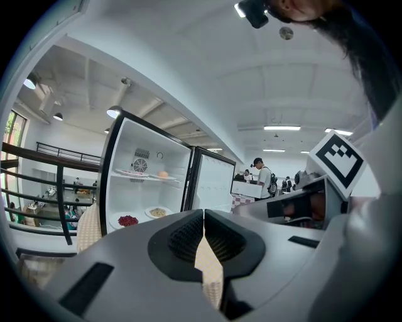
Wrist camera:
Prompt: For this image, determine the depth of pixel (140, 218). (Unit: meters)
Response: 0.363 m

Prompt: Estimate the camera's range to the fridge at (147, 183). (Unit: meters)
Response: 0.552 m

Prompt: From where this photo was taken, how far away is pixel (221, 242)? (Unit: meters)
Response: 0.070 m

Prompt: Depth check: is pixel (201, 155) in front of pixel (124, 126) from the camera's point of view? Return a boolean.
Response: False

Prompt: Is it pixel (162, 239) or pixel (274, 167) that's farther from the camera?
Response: Pixel (274, 167)

